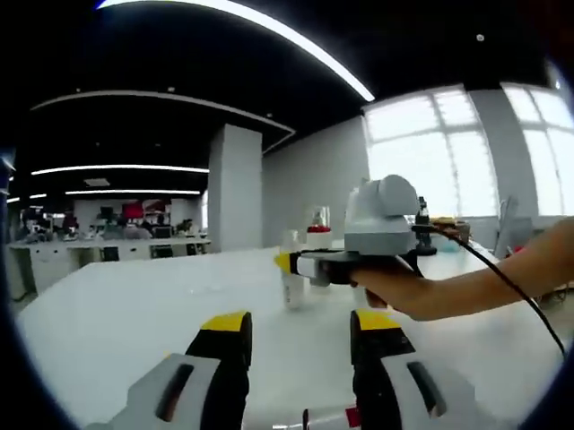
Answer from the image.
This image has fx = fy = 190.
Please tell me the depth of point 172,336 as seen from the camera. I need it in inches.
6.7 in
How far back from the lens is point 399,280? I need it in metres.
0.154 m
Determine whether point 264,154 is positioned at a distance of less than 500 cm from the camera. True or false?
true
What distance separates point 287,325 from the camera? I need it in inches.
9.1 in
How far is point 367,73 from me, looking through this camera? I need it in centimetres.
177.7 cm
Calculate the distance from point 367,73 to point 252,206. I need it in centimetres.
261.0 cm
